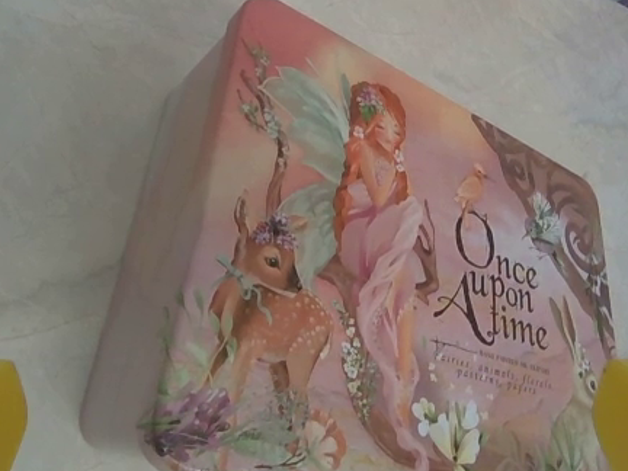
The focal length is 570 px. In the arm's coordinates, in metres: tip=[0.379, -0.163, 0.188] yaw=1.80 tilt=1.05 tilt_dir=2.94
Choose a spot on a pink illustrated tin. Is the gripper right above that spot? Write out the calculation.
Pink illustrated tin: pixel (359, 311)
Going straight down, the gripper lands at: (51, 428)
Offset right in the picture ≈ 0.081 m
Offset up in the picture ≈ 0.038 m
Picture right, in the arm's axes = (cos(yaw), sin(yaw)) = (cos(1.80), sin(1.80)) = (-0.227, 0.974)
Picture up, in the arm's axes = (-sin(yaw), cos(yaw)) = (-0.974, -0.227)
Move = offset right × picture right + offset up × picture up = 0.081 × (-0.227, 0.974) + 0.038 × (-0.974, -0.227) = (-0.055, 0.070) m
New position = tip + move = (0.379, -0.163) + (-0.055, 0.070) = (0.324, -0.093) m
Length of the move = √((-0.055)² + 0.070²) = 0.089 m
Lined up (within 0.02 m)? 0.089 ≥ 0.02, so no
